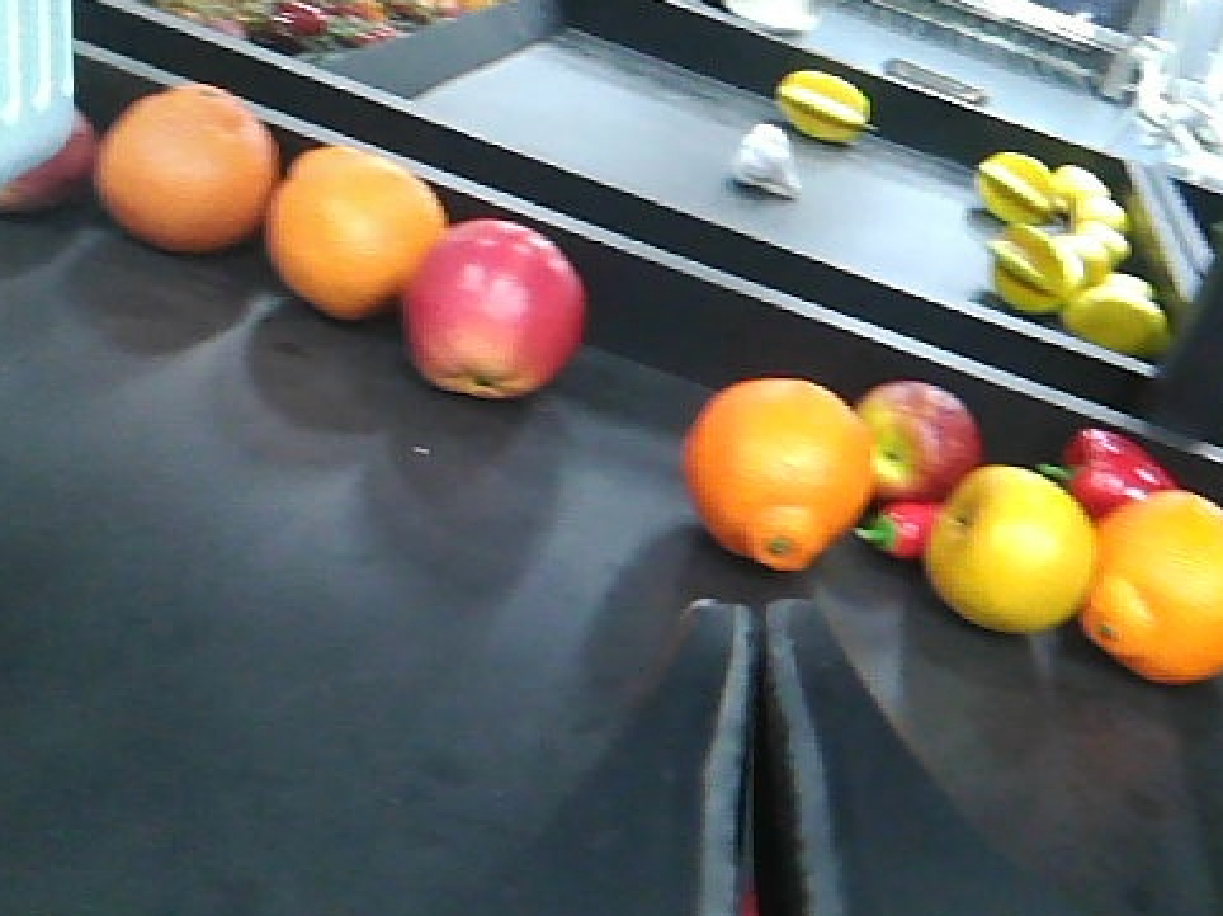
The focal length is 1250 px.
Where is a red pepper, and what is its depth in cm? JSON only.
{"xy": [904, 523], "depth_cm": 67.8}
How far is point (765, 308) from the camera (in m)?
0.781
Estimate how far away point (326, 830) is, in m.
0.421
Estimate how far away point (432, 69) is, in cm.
118.9
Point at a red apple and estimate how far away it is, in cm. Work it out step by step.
Location: (493, 308)
Edge pixels: (444, 388), (544, 238)
Apparent span = sqrt((544 - 444)**2 + (388 - 238)**2) = 180 px
Real span ~ 9.7 cm
Distance from the camera = focal length * real span / apparent span = 1250 * 9.7 / 180 = 67.4 cm
